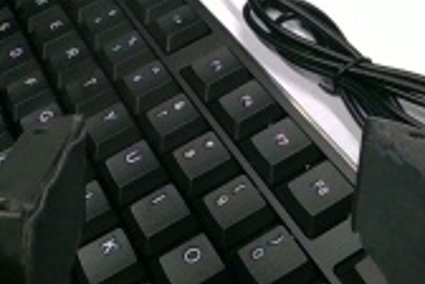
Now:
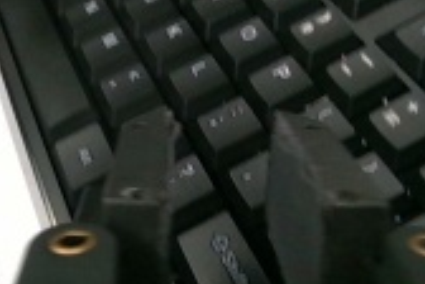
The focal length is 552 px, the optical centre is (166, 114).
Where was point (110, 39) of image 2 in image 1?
hidden
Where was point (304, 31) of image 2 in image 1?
[255, 257]
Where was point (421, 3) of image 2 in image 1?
hidden
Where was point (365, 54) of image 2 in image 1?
out of view
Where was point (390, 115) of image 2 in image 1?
out of view
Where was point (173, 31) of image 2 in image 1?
[108, 245]
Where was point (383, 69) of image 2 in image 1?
out of view
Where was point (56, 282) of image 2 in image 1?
on the gripper
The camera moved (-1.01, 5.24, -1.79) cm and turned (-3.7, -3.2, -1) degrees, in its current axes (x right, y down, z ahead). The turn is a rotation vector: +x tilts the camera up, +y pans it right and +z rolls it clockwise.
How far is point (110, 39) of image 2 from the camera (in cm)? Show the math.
Match in image 1: hidden, so can't triangulate
Depth ≈ 17.9 cm
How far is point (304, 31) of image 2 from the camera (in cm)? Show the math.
Match in image 1: (255, 257)
Lens distortion: small
Corrected for the turn = (255, 257) rotated by (3.7, 3.2, 1) degrees = (283, 223)
Shift in y = 223 - 31 = 192 px
Pixels from centre = 223 - 114 = 109 px
Depth = (focal length × move down - pixels from centre × move ahead) / shift = (552 × 5.24 - 109 × (-1.79)) / 192 = (2892.48 - (-195.11)) / 192 = 3087.59 / 192 = 16.1 cm
